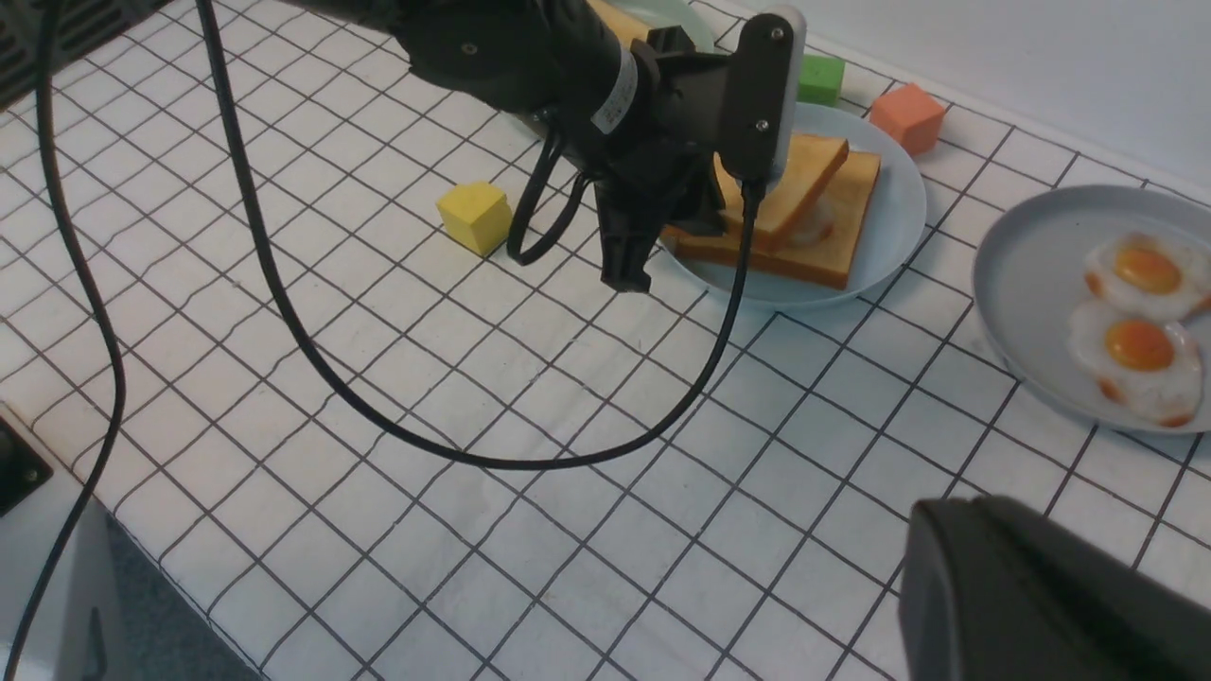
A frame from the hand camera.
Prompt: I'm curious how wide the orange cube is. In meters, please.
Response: 0.050

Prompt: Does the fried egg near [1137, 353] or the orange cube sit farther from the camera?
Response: orange cube

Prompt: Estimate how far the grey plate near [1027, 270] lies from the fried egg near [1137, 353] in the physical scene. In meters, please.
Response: 0.086

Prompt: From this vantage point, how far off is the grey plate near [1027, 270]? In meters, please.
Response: 0.565

